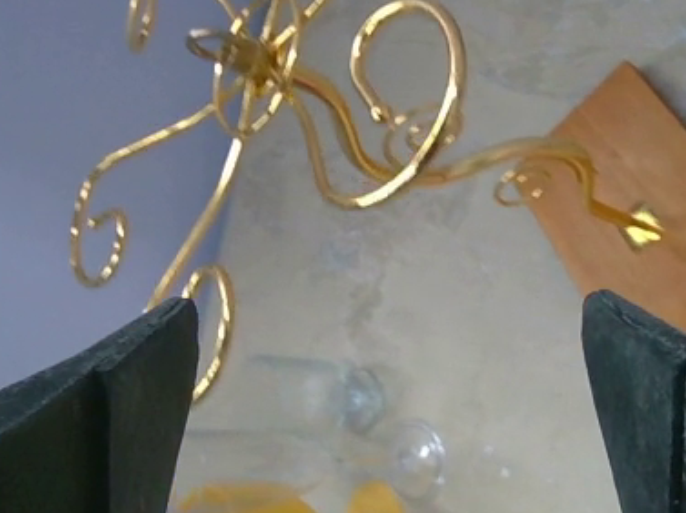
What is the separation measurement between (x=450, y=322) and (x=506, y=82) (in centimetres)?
20.6

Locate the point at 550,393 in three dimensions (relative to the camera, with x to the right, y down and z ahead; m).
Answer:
(0.149, 0.099, 0.509)

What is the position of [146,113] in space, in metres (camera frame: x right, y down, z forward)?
(-0.240, -0.176, 0.885)

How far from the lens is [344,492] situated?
663 mm

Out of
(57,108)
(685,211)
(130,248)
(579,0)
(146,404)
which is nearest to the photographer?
(146,404)

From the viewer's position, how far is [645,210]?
1.477 ft

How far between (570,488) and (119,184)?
0.63 m

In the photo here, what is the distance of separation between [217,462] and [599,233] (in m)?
0.31

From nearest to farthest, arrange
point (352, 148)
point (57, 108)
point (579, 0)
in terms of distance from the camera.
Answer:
point (352, 148), point (579, 0), point (57, 108)

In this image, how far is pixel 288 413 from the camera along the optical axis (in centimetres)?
61.1

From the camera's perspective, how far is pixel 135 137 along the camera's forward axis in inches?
34.68

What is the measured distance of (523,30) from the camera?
0.58 m

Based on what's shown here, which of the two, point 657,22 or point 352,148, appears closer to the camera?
point 352,148

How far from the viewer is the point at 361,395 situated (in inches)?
26.10

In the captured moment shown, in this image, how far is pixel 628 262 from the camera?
45.4cm

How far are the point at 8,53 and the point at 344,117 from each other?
0.63 metres

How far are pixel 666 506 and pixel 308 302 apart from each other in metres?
0.65

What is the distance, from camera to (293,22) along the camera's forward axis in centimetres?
25.1

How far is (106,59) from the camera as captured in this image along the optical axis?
84.9 cm

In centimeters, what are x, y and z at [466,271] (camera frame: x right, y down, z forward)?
(10.3, 1.3, 58.8)

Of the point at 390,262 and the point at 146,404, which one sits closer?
the point at 146,404

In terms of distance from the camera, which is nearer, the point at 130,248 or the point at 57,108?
the point at 57,108

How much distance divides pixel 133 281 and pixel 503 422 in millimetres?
531
